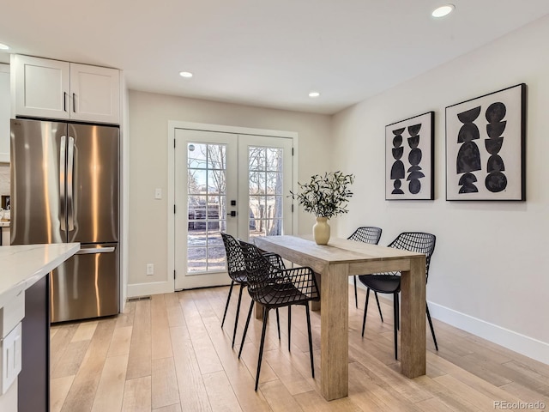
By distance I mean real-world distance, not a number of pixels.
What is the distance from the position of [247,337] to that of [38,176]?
227 centimetres

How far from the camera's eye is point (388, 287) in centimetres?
231

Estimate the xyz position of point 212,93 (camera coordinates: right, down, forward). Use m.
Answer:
(-0.74, -1.33, 3.68)

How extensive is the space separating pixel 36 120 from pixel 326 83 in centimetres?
281

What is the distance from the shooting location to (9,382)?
73 centimetres

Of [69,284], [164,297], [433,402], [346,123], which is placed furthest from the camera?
[346,123]

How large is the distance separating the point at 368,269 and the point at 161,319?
6.69 ft

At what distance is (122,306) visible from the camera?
3.09m

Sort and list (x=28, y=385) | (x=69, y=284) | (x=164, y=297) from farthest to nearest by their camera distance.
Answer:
(x=164, y=297) → (x=69, y=284) → (x=28, y=385)

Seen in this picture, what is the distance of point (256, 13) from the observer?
6.98 ft

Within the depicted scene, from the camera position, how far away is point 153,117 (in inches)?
144

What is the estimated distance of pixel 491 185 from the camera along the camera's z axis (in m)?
2.43

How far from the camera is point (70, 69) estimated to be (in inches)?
112

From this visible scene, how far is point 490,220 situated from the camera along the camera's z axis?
8.16 ft

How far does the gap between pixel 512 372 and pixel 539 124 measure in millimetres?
1690

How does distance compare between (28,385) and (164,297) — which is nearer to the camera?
(28,385)

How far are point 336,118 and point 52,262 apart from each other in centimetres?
409

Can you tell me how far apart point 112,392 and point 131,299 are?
1799 millimetres

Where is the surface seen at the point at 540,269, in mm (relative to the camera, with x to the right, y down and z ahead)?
(1872, 443, 2172)

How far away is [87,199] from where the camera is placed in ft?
9.29

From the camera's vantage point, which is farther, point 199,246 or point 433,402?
point 199,246

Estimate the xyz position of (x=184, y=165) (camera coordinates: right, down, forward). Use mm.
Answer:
(-1107, -498, 3779)

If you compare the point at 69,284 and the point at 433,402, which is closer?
the point at 433,402
